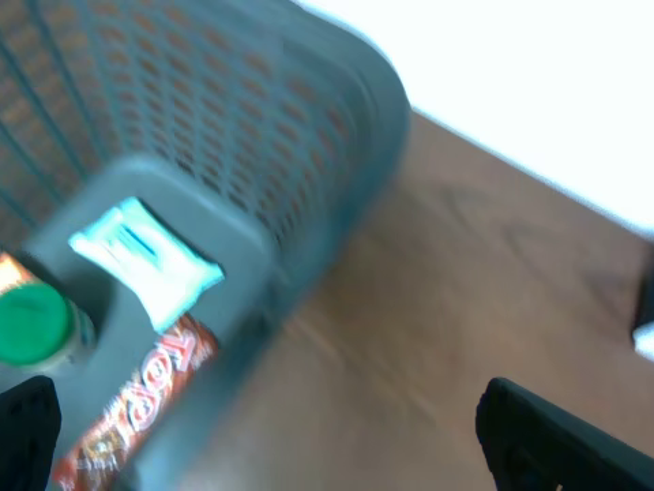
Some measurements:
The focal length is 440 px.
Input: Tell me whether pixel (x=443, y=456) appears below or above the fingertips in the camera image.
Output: below
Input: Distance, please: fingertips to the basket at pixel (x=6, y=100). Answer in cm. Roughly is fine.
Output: 35
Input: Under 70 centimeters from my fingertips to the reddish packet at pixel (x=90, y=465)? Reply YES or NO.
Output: YES
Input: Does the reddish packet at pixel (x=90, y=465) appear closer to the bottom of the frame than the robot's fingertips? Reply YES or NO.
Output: YES
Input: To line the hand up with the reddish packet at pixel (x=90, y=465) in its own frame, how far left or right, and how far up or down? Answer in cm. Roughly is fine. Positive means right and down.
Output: (-15, 26)
